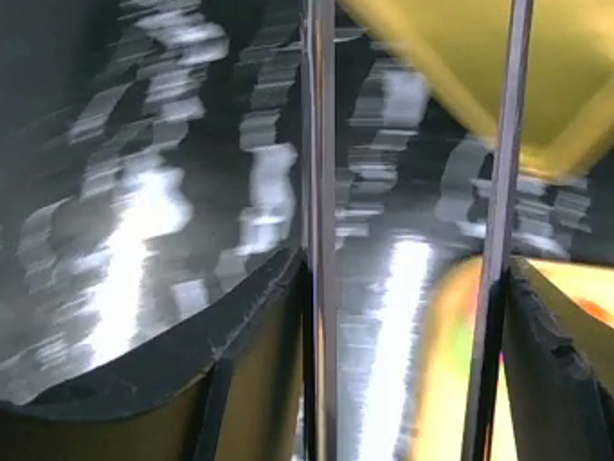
1. What's the depth to point (193, 276)? In cm, please.
34.1 centimeters
2. Give the depth of point (213, 224) relative to the camera. In cm, please.
33.9 centimeters
3. what depth is point (60, 69) at
In cm, please.
33.2 centimeters
